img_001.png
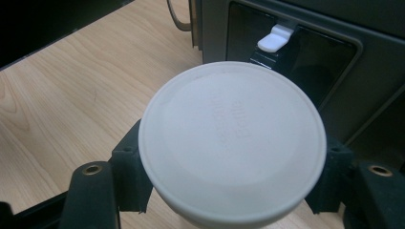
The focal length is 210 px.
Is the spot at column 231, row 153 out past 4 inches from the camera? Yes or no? no
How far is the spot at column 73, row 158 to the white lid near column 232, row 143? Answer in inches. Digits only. 10.1
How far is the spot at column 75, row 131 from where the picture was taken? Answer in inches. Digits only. 11.2
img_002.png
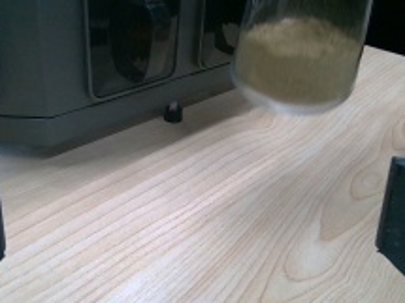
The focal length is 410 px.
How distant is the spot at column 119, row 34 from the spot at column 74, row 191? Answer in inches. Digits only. 4.4
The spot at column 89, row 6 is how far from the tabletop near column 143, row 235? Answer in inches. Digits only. 5.8
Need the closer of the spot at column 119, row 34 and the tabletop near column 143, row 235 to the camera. tabletop near column 143, row 235
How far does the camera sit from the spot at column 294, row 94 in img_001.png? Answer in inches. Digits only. 3.3
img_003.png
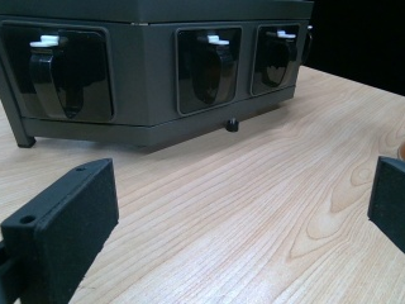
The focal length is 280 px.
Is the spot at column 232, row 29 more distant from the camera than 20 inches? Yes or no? no
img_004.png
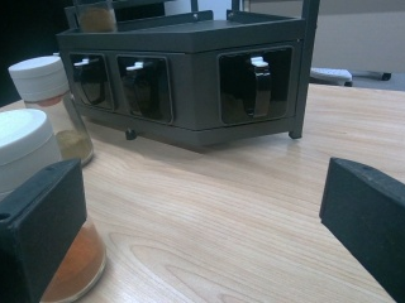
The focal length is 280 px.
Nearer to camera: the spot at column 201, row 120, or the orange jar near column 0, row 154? orange jar near column 0, row 154
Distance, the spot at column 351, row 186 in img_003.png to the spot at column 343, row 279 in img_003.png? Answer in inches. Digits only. 5.0
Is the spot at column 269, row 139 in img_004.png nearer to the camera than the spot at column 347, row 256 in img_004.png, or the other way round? spot at column 347, row 256 in img_004.png
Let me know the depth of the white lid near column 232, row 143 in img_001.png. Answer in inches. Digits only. 2.9
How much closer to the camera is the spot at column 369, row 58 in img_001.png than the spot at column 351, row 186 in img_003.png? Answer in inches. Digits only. 5.7
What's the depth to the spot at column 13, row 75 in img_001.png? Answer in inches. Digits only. 14.4
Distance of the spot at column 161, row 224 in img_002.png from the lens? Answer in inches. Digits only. 9.9
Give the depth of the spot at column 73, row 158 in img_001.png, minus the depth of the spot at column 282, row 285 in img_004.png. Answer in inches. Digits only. 2.0
